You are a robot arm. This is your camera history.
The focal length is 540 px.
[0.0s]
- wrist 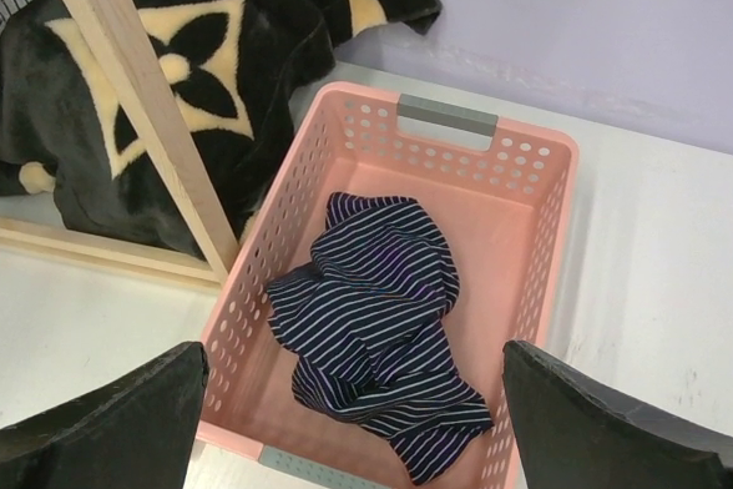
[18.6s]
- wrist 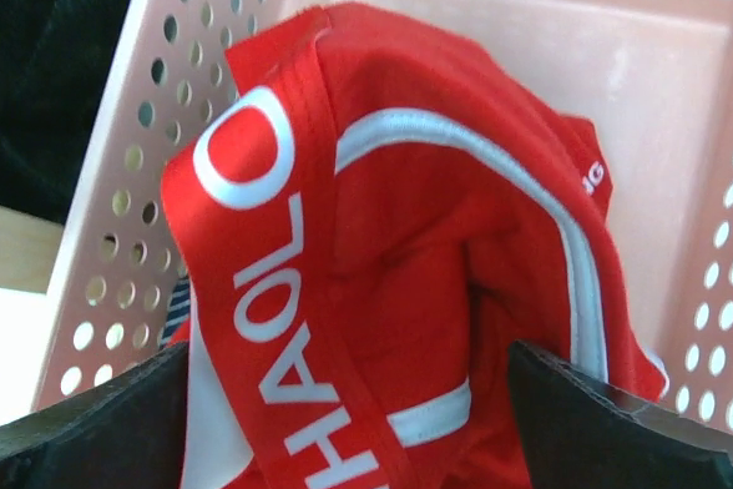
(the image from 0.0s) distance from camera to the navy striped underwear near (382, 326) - 13.6 inches
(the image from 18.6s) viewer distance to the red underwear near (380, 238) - 5.2 inches
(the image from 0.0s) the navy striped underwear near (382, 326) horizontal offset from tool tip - Right 0.7 inches
